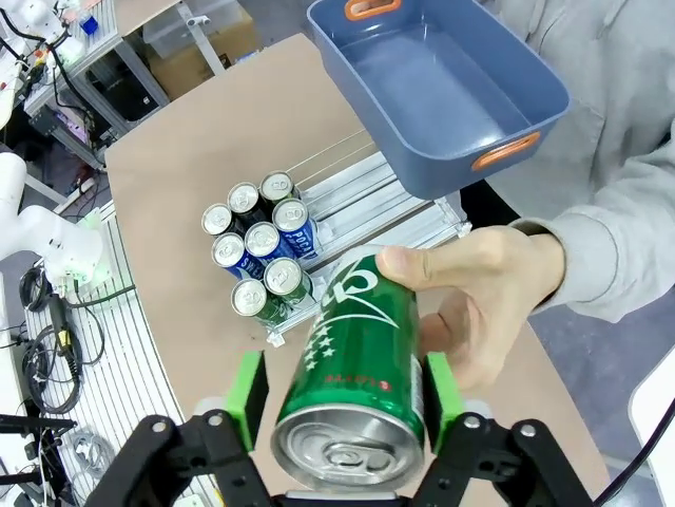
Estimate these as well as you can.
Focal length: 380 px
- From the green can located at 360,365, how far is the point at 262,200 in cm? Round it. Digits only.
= 50
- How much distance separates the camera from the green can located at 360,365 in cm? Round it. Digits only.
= 11
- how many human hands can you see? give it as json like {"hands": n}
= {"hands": 1}
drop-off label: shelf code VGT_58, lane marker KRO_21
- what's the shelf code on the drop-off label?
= the shelf code is VGT_58.
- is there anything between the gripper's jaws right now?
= yes, there's a green drink can between them, with a person's hand on it too.
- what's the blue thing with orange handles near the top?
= a plastic bin
